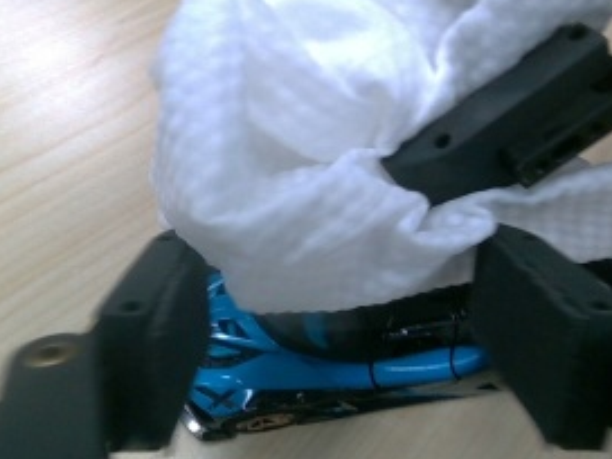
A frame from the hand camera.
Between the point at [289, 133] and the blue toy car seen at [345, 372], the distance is 3.1 inches.
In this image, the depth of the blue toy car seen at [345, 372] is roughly 5.4 inches.
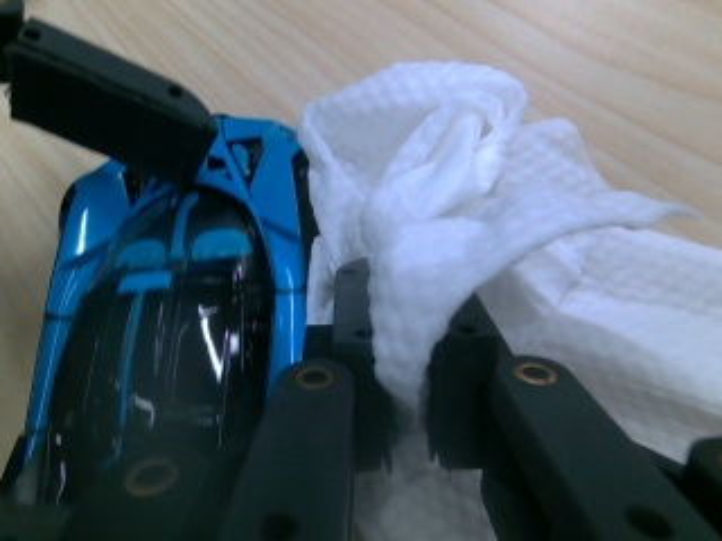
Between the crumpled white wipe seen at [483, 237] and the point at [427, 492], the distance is 1.7 inches.
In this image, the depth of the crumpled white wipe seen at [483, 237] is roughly 3.1 inches.
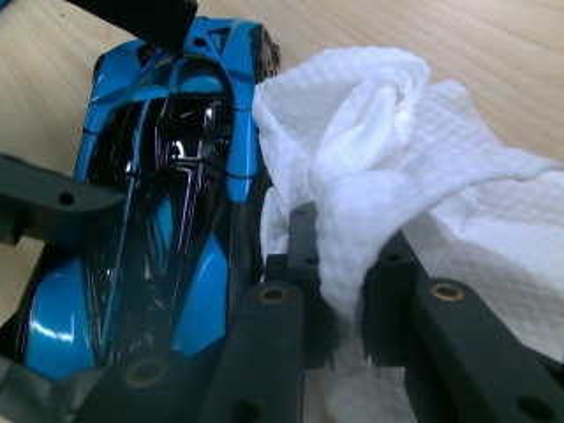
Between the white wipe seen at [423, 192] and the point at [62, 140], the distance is 6.2 inches.
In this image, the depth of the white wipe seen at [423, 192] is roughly 2.9 inches.
